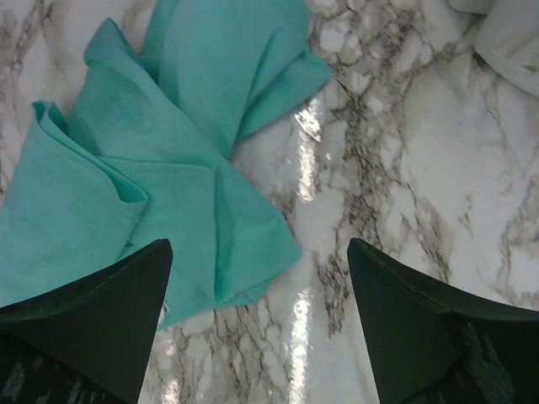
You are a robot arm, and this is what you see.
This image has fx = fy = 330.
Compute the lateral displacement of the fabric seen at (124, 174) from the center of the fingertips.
0.102 m left
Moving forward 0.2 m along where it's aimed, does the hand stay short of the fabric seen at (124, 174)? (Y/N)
N
